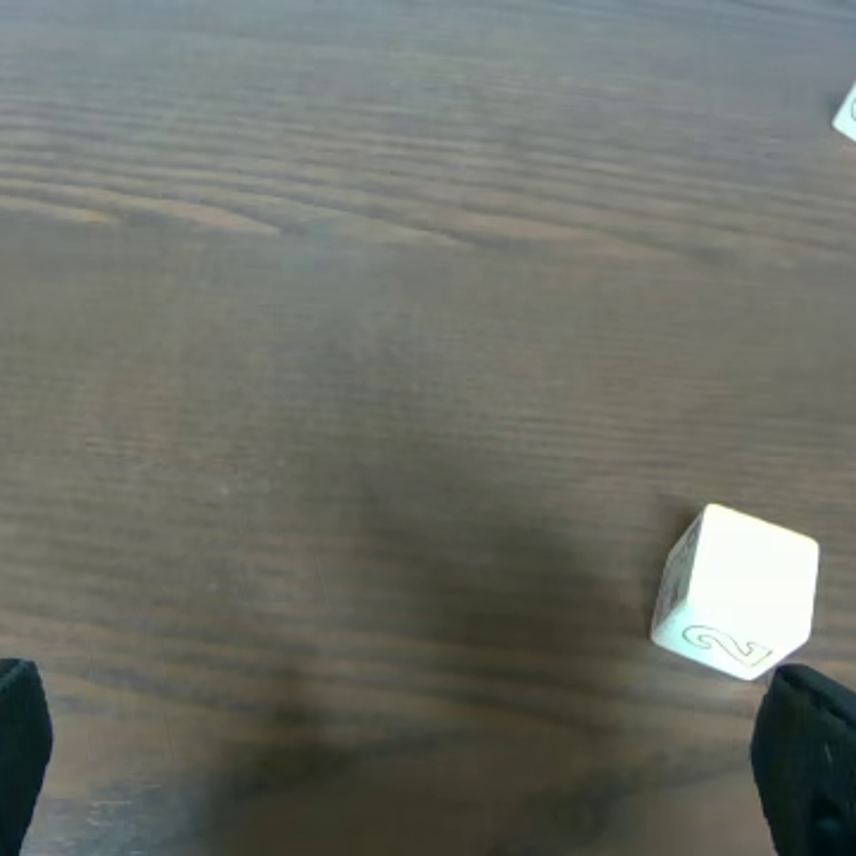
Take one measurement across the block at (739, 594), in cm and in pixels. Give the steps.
Physical size ~ 4.0 cm
Edges: (715, 667), (763, 522)
Size in pixels = sqrt((763 - 715)**2 + (667 - 522)**2) = 153 px
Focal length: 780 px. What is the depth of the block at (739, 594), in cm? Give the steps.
Depth = focal length * physical size / size in pixels = 780 * 4.0 / 153 = 20.4 cm
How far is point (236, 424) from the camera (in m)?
0.240
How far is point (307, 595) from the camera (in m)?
0.210
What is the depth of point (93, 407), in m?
0.241
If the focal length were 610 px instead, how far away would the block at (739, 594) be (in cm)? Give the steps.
Depth = focal length * physical size / size in pixels = 610 * 4.0 / 153 = 15.9 cm
